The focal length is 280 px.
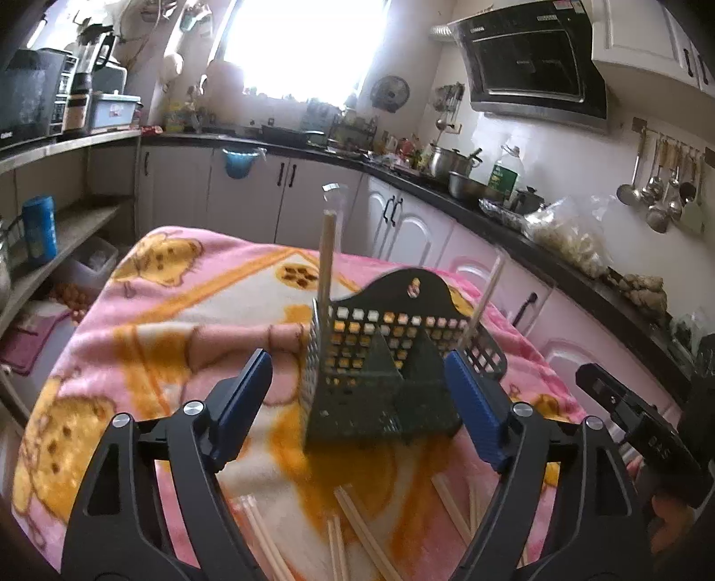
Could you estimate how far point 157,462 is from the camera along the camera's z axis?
0.152 metres

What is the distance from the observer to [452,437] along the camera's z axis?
0.879 ft

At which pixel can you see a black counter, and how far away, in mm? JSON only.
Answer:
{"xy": [559, 268], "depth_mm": 461}

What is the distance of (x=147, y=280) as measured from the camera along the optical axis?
34.4 cm

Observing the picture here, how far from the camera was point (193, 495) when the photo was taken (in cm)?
4.0

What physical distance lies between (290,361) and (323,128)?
6.094ft

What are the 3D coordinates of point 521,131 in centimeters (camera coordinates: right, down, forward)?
(85.2, -79.4, 107.3)

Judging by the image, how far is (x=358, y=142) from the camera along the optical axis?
177.8 centimetres

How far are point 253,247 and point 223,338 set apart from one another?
300mm

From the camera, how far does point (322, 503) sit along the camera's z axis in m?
0.175

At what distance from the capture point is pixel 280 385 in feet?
0.920

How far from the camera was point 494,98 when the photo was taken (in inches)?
43.33

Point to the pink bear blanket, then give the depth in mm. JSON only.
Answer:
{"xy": [179, 313], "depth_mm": 317}

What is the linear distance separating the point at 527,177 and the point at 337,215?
4.231ft

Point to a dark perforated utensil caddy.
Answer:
(380, 371)

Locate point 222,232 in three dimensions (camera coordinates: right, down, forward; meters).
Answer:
(-0.740, -0.290, 1.373)

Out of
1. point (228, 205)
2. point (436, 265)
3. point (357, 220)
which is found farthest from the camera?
point (357, 220)

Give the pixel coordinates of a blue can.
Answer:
(39,230)

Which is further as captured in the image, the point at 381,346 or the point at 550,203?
the point at 550,203

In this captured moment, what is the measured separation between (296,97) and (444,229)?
5.034 ft

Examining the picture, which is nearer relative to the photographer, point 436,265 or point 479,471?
point 479,471
